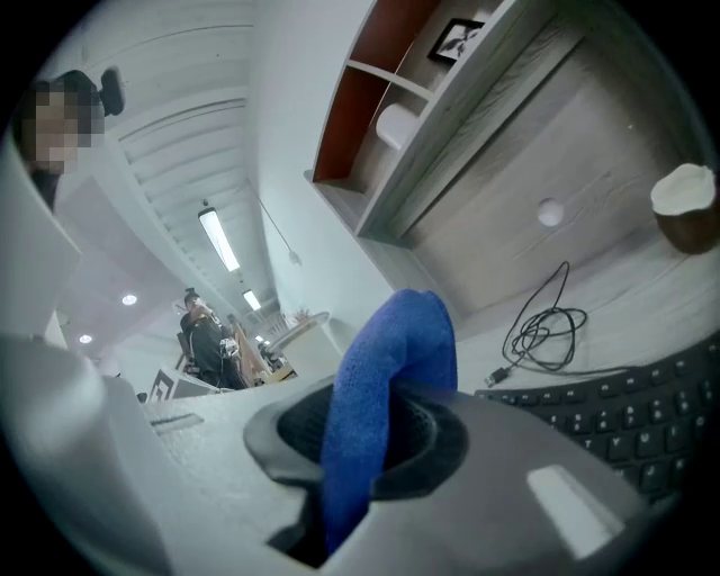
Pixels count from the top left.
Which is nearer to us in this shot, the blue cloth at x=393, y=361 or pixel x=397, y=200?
The blue cloth at x=393, y=361 is closest.

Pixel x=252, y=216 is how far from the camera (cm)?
That's 215.6 centimetres.

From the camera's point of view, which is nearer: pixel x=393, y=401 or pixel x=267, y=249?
Pixel x=393, y=401 is closer.

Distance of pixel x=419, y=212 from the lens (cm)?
Pixel x=419, y=212 sits about 37.7 centimetres away.

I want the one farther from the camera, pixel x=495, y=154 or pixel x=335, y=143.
Probably pixel x=335, y=143.

